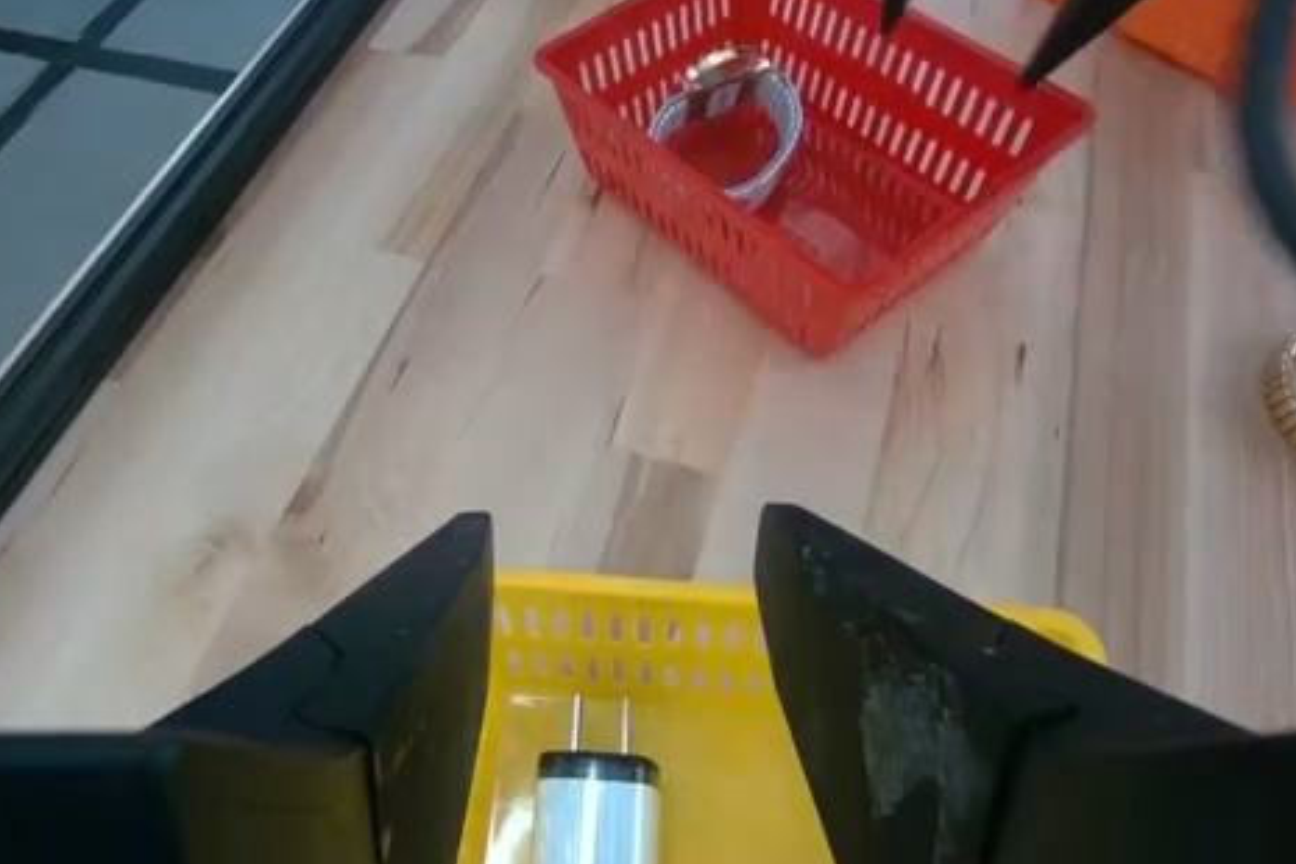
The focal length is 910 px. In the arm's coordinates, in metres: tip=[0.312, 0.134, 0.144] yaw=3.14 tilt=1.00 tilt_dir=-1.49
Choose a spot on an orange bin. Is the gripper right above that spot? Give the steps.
Orange bin: pixel (1194, 20)
Where the gripper would land: (674, 819)
Gap right in the image ≈ 0.218 m
Gap up in the image ≈ 0.263 m
Image right, in the arm's axes = (cos(yaw), sin(yaw)) = (cos(3.14), sin(3.14)) = (-1.000, 0.002)
Image up, in the arm's axes = (-sin(yaw), cos(yaw)) = (-0.002, -1.000)
Move = gap right * image right + gap up * image up = 0.218 * (-1.000, 0.002) + 0.263 * (-0.002, -1.000) = (-0.219, -0.263) m
New position = tip + move = (0.312, 0.134) + (-0.219, -0.263) = (0.093, -0.129) m
Length of the move = sqrt((-0.219)^2 + (-0.263)^2) = 0.342 m
Lined up (within 0.02 m)? 0.342 >= 0.02, so no
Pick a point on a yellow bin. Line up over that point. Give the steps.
Yellow bin: pixel (597, 636)
Where the gripper would land: (674, 819)
Gap right in the image ≈ -0.015 m
Gap up in the image ≈ 0.036 m
Image right, in the arm's axes = (cos(yaw), sin(yaw)) = (cos(3.14), sin(3.14)) = (-1.000, 0.002)
Image up, in the arm's axes = (-sin(yaw), cos(yaw)) = (-0.002, -1.000)
Move = gap right * image right + gap up * image up = -0.015 * (-1.000, 0.002) + 0.036 * (-0.002, -1.000) = (0.015, -0.036) m
New position = tip + move = (0.312, 0.134) + (0.015, -0.036) = (0.327, 0.098) m
Length of the move = sqrt(0.015^2 + (-0.036)^2) = 0.039 m
Lined up before moving (within 0.02 m)? 0.039 >= 0.02, so no
